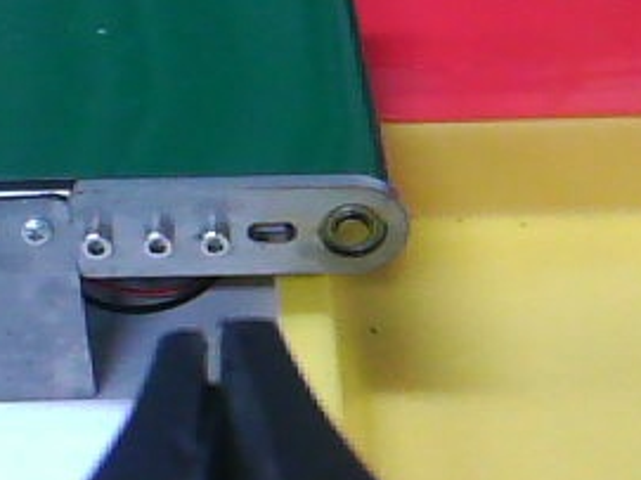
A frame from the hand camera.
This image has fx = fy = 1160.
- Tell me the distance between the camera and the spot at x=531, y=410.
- The range from the camera to the spot at x=531, y=410 is 31.8 cm.
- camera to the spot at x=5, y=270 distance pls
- The z-distance from the camera to the spot at x=5, y=270 is 28.7 cm.
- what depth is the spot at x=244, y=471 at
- Looking through the camera, the spot at x=244, y=471 is about 9.1 cm away.
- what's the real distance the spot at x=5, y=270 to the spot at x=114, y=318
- The distance from the spot at x=5, y=270 to the spot at x=114, y=318 is 5.8 cm.
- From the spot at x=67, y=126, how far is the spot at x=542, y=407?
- Between the spot at x=67, y=126 and the spot at x=542, y=407, the distance is 14.3 cm.
